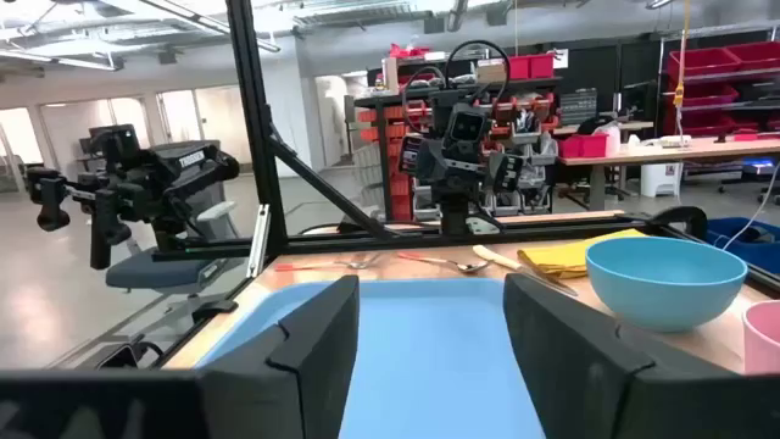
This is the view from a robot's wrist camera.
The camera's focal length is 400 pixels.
(1) If the cup were knocked straight sideways toward the closer of the photo's left and right edges, which edge would it head for, left or right?
Solution: right
(2) To blur out the cup for privacy, which half of the image can stay sharp, right or left?
Solution: left
(3) If the left and right halves of the photo were swapped, would the blue bowl seen at (680, 292) end up in the left half?
Solution: yes
